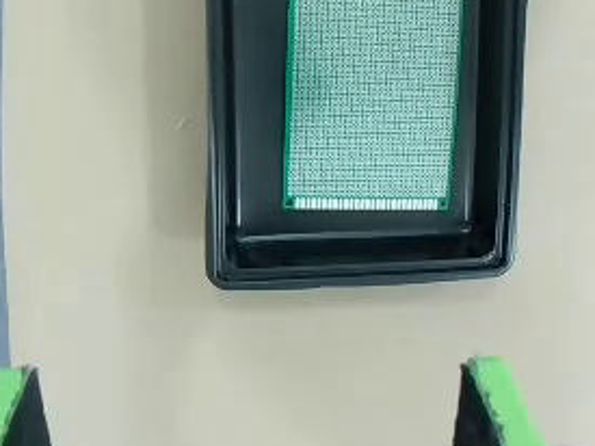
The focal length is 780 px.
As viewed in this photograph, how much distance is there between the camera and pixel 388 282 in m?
0.349

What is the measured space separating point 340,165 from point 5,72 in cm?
16.0

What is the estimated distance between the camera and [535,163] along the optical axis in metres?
0.369

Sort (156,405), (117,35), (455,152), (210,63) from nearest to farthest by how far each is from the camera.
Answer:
1. (210,63)
2. (117,35)
3. (455,152)
4. (156,405)

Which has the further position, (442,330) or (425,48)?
(442,330)

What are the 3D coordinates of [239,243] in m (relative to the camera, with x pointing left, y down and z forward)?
(0.026, 0.010, 0.355)

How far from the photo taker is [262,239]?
36.2cm

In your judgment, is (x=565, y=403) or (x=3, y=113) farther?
(x=565, y=403)

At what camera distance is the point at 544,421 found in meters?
0.419

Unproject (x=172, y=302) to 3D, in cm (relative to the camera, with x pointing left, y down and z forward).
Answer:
(6.0, 3.9, 37.4)

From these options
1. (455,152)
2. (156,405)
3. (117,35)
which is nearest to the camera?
(117,35)

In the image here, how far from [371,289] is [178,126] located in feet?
0.402

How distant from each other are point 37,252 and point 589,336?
291 millimetres

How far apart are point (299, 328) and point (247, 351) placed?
2.9 centimetres

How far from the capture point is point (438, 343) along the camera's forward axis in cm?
39.5

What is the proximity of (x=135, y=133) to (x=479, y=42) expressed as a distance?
163mm

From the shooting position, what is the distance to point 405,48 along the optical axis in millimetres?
343

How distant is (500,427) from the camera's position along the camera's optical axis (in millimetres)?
118

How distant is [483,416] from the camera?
12.3 centimetres

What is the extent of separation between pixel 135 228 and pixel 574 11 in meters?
0.233

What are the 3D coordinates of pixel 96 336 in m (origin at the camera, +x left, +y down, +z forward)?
(0.099, 0.058, 0.377)

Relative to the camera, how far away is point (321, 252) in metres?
0.357

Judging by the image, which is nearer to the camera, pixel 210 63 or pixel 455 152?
pixel 210 63
